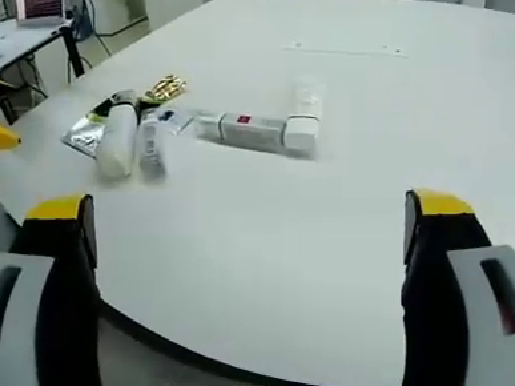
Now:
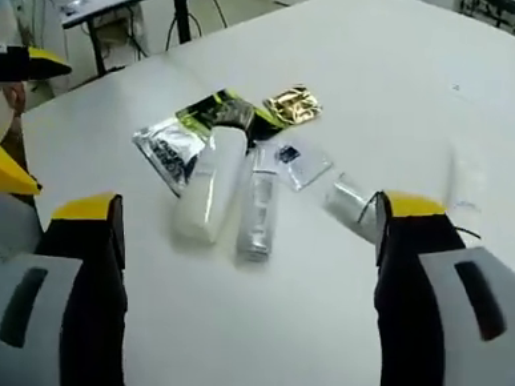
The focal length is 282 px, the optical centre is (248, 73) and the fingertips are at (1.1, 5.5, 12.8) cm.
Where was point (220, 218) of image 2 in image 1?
[128, 158]
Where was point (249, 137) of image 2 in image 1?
[137, 112]
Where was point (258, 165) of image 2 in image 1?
[145, 122]
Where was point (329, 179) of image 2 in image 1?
[197, 120]
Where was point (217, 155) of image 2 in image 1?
[116, 120]
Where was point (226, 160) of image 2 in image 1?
[123, 121]
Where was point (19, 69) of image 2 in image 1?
out of view
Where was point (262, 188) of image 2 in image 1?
[148, 129]
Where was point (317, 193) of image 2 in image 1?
[191, 131]
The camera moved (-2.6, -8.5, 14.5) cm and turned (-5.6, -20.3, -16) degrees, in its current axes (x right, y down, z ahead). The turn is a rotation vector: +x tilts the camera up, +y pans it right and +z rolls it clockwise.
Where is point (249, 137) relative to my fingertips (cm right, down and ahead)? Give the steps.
Match in image 1: (137, 112)
Lens distortion: small
With the camera's turn undone = (137, 112) rotated by (5.6, 20.3, 16) degrees = (239, 66)
Parallax in y = 66 − 137 = -71 px
Pixels from centre = 66 − 73 = -7 px
Depth = (focal length × move down − pixels from centre × move ahead) / parallax = (282 × (-8.5) − (-7) × 14.5) / (-71) = (-2397 − (-101.5)) / (-71) = -2295.5 / (-71) = 32.3 cm
Right of the camera = (x − centre x) × depth / focal length = (249 − 248) × 32.3 / 282 = 0.1 cm
Down from the camera = (y − centre y) × depth / focal length = (137 − 73) × 32.3 / 282 = 7.3 cm
Offset = (right, down, depth) − fingertips = (0.1, 7.3, 32.3) − (1.1, 5.5, 12.8) = (-1.0, 1.8, 19.5) cm
Is that point where the fingertips would close? no
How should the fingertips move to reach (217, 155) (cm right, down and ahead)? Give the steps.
Match in image 1: (116, 120)
Lens distortion: large, but it mostly cancels out here
With the camera's turn undone = (116, 120) rotated by (5.6, 20.3, 16) degrees = (221, 68)
Parallax in y = 68 − 155 = -87 px
Pixels from centre = 68 − 73 = -5 px
Depth = (focal length × move down − pixels from centre × move ahead) / parallax = (282 × (-8.5) − (-5) × 14.5) / (-87) = (-2397 − (-72.5)) / (-87) = -2324.5 / (-87) = 26.7 cm
Right of the camera ≈ -3.0 cm
Down from the camera ≈ 8.1 cm
Offset = (right, down, depth) − fingertips = (-3.0, 8.1, 26.7) − (1.1, 5.5, 12.8) = (-4.1, 2.6, 13.9) cm
Is that point where the fingertips would close? no
